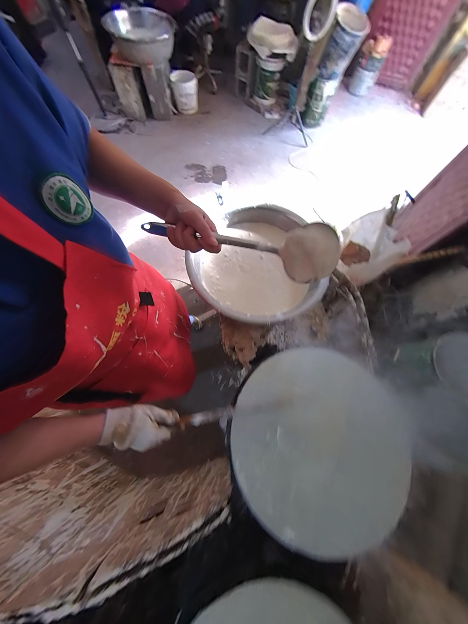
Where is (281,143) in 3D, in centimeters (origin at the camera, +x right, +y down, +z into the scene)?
(51.1, -180.5, 212.6)

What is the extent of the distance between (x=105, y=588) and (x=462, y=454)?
132.7 centimetres

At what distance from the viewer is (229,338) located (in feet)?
2.537

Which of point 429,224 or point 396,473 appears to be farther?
point 429,224

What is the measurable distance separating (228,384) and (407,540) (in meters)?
1.002

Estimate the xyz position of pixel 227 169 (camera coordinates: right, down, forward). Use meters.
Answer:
(-0.060, -1.427, 1.979)

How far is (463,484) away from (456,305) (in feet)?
2.766

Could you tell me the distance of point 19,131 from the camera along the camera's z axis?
16.7 cm

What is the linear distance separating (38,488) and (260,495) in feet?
2.942

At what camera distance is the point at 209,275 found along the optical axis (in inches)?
30.14

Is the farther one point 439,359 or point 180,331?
point 439,359

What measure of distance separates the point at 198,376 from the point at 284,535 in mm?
969

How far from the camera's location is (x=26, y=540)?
55.3 centimetres

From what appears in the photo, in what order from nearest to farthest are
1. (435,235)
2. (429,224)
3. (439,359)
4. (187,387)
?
1. (187,387)
2. (439,359)
3. (435,235)
4. (429,224)

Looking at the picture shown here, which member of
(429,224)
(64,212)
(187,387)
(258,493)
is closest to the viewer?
(64,212)

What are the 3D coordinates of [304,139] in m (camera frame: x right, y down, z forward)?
(0.763, -1.854, 2.133)

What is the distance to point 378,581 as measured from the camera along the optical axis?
559mm

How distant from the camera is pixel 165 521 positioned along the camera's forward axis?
0.581 metres

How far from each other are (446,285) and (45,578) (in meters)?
1.958

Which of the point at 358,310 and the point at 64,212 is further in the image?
the point at 358,310

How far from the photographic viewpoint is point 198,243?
0.338 metres

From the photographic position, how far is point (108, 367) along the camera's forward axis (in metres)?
0.385

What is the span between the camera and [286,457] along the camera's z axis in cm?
41.7
